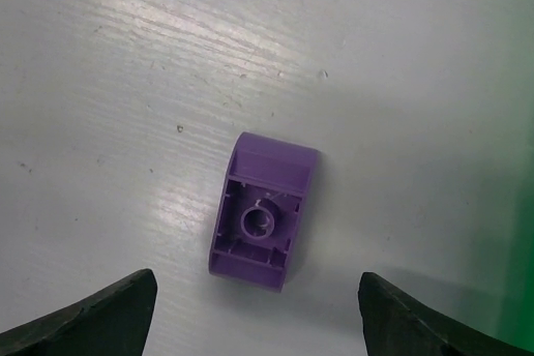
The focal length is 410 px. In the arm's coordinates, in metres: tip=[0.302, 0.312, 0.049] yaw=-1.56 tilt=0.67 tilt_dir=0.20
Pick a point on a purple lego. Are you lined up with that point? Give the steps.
Purple lego: pixel (269, 171)
Where the gripper would land, going straight down: (262, 270)
Offset right in the picture: about 0.003 m
Offset up in the picture: about 0.039 m
Picture right, in the arm's axes = (cos(yaw), sin(yaw)) = (cos(-1.56), sin(-1.56)) = (0.011, -1.000)
Picture up, in the arm's axes = (-sin(yaw), cos(yaw)) = (1.000, 0.011)
Move = offset right * picture right + offset up * picture up = 0.003 * (0.011, -1.000) + 0.039 * (1.000, 0.011) = (0.039, -0.003) m
New position = tip + move = (0.302, 0.312) + (0.039, -0.003) = (0.341, 0.309) m
Distance to move = sqrt(0.039^2 + (-0.003)^2) = 0.039 m
Lined up (within 0.02 m)? 0.039 >= 0.02, so no
